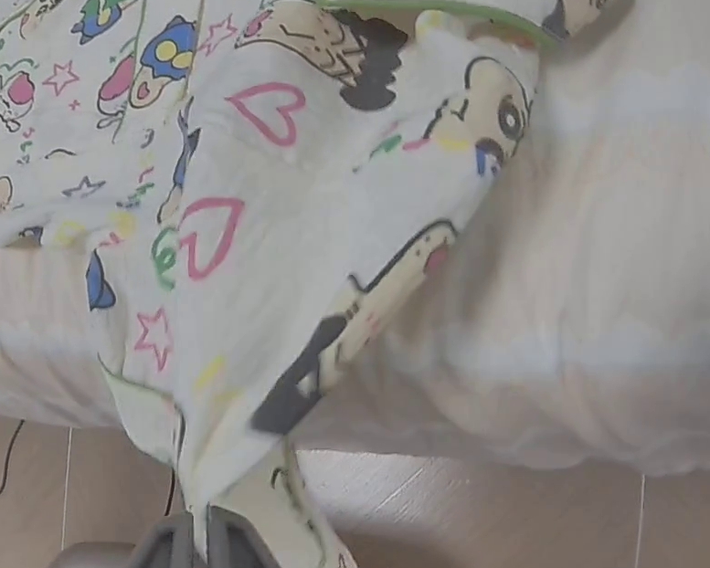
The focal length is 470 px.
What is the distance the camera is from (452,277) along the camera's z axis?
15.0cm

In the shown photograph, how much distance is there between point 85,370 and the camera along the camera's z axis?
208 millimetres

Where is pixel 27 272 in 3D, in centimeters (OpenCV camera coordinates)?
(-16.5, -0.6, 20.3)

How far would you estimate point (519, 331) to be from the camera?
0.148m

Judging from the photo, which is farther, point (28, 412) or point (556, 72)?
point (28, 412)

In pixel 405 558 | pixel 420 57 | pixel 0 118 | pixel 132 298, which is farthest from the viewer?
pixel 405 558

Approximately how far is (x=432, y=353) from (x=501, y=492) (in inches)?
17.08

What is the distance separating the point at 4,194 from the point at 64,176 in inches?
1.98

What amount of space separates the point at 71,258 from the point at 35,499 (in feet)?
2.415

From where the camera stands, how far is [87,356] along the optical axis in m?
0.199

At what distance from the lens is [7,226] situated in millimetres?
196

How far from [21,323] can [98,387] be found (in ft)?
0.179

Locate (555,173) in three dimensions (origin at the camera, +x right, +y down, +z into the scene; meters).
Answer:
(0.060, -0.031, 0.141)

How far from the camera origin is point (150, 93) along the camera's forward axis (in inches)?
7.62

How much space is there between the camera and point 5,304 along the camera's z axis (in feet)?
0.680

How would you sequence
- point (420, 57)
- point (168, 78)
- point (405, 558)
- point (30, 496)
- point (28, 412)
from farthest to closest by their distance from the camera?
1. point (30, 496)
2. point (405, 558)
3. point (28, 412)
4. point (168, 78)
5. point (420, 57)

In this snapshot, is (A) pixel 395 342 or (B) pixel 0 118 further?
(B) pixel 0 118

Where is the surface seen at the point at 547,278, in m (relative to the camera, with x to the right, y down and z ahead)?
(0.057, -0.001, 0.144)

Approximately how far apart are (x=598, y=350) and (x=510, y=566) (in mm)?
452

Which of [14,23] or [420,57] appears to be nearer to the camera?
[420,57]

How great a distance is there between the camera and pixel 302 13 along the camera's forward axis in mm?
133

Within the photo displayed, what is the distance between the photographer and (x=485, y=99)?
124 millimetres

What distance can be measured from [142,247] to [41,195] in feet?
0.328
